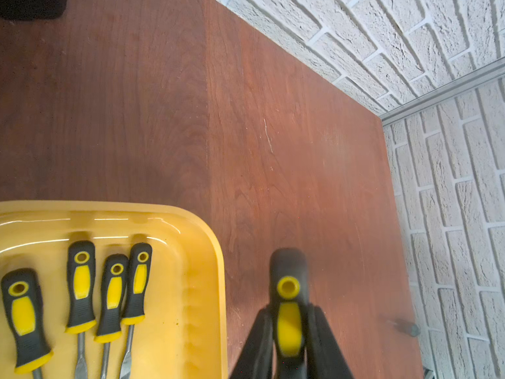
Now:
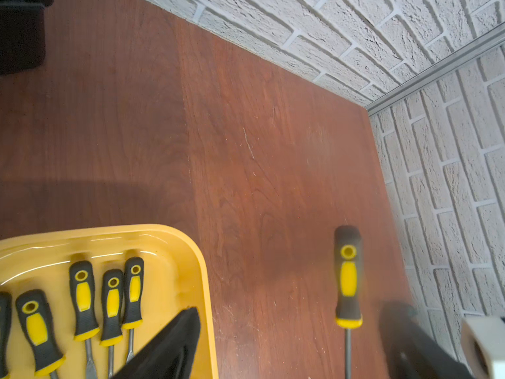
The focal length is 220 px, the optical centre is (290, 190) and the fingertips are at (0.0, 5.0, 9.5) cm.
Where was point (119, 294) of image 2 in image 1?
[121, 283]
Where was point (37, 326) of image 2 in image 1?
[24, 312]
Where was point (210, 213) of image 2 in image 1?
[224, 204]
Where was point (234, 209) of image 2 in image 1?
[249, 203]
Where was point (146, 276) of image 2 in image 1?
[153, 265]
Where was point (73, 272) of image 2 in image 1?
[73, 252]
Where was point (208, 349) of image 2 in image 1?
[219, 355]
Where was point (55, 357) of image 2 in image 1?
[41, 351]
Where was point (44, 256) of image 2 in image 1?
[41, 231]
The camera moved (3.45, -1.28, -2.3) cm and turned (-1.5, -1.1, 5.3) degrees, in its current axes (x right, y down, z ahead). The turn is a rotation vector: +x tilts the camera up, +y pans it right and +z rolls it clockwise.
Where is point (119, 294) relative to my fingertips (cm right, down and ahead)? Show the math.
Same point in image 1: (121, 283)
Lens distortion: small
Corrected for the turn = (121, 283) rotated by (1.5, 1.1, -5.3) degrees = (138, 290)
Parallax in x = 138 - 119 = 19 px
Pixels from centre = 138 - 290 = -152 px
Depth = (focal length * move right - pixels from centre * move ahead) / parallax = (220 * 3.45 - (-152) * (-2.3)) / 19 = (759 - 349.6) / 19 = 409.4 / 19 = 21.5 cm
Right of the camera ≈ -16.8 cm
Down from the camera ≈ 9.6 cm
From the fingertips = (right, down, depth) - fingertips = (-16.8, 9.6, 21.5) - (0.0, 5.0, 9.5) = (-16.8, 4.6, 12.0) cm
Would the fingertips close on that exact spot? no
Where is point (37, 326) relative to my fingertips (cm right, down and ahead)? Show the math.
Same point in image 1: (24, 312)
Lens distortion: small, but non-square pixels can throw off triangulation
Estimated depth ≈ 17.4 cm
Right of the camera ≈ -20.2 cm
Down from the camera ≈ 10.1 cm
From the fingertips = (right, down, depth) - fingertips = (-20.2, 10.1, 17.4) - (0.0, 5.0, 9.5) = (-20.2, 5.1, 7.9) cm
Would the fingertips close on that exact spot? no
